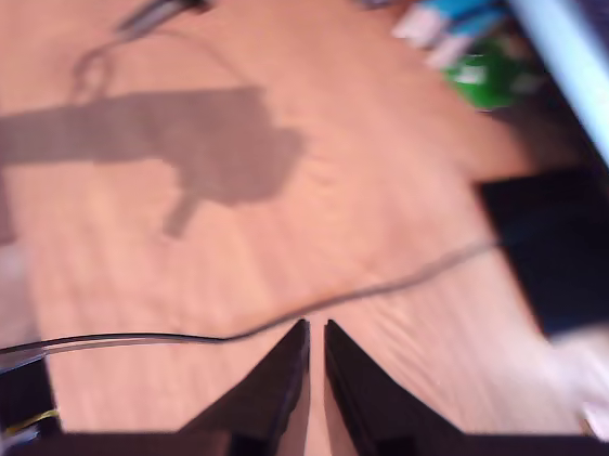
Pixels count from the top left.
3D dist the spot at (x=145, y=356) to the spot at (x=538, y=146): 49.6 centimetres
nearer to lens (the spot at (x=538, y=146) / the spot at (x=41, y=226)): the spot at (x=41, y=226)
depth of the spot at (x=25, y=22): 52.0 centimetres
